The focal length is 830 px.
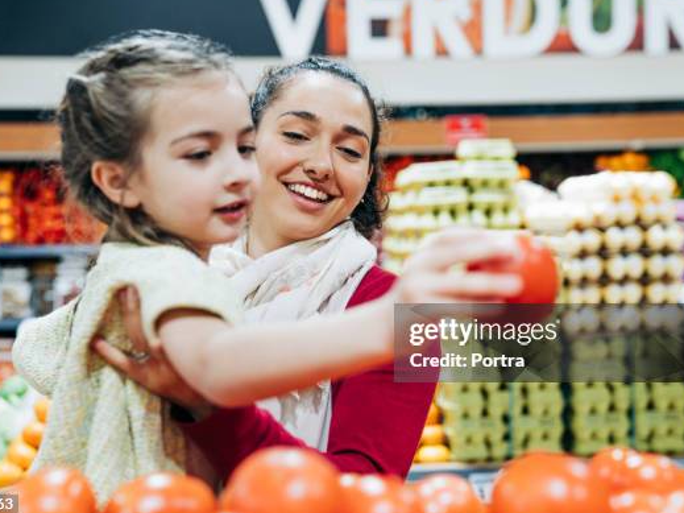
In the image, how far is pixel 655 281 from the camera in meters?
3.99

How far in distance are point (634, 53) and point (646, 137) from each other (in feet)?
2.12

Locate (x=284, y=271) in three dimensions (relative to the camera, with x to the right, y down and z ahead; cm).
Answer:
(-12, 3, 166)

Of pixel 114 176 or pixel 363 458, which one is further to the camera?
pixel 363 458

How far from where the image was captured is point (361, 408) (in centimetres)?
141

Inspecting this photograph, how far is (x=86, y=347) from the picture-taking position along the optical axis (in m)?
1.08

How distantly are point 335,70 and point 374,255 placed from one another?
39 cm

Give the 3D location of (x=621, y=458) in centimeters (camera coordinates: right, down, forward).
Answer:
(39, 28, 118)

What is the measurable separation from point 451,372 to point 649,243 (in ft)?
9.37

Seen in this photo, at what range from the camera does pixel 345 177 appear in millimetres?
1620

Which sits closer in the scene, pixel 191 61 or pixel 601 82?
pixel 191 61

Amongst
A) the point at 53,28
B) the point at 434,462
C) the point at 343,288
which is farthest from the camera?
the point at 53,28

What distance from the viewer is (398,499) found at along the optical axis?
0.86m

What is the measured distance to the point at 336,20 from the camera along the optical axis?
5.38 meters

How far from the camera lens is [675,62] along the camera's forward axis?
5946 millimetres

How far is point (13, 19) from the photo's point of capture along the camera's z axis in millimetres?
5271

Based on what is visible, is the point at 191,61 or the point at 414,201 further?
the point at 414,201

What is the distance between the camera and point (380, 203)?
6.76ft

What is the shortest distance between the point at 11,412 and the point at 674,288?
3069 mm

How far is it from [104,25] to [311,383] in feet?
16.0

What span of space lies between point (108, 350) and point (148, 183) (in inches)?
8.8

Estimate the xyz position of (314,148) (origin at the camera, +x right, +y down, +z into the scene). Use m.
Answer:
(-0.05, -0.21, 1.62)

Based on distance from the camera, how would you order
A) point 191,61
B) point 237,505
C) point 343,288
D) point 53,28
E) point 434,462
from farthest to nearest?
point 53,28 > point 434,462 > point 343,288 > point 191,61 > point 237,505
